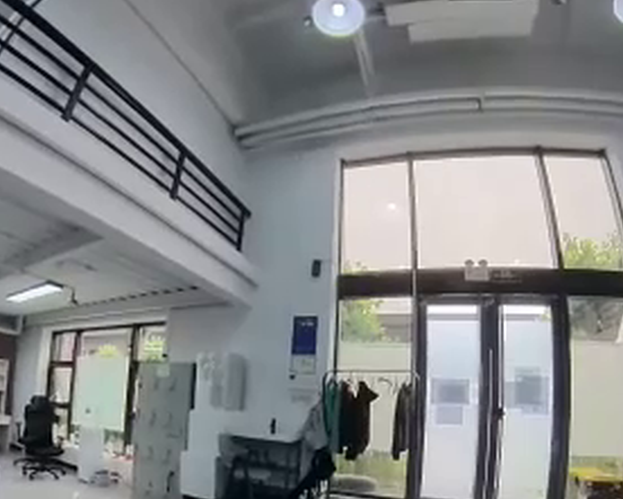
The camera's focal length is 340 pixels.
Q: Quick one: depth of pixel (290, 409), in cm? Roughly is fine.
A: Close to 346 cm.
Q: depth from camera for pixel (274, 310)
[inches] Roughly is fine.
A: Pixel (274, 310) sits about 161 in away.
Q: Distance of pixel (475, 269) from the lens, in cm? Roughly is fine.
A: About 385 cm.
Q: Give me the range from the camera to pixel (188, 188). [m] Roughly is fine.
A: Pixel (188, 188) sits about 3.72 m away.
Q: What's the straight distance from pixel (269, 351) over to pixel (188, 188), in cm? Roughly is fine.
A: Roughly 205 cm in a straight line.
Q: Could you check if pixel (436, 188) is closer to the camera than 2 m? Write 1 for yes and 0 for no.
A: 0
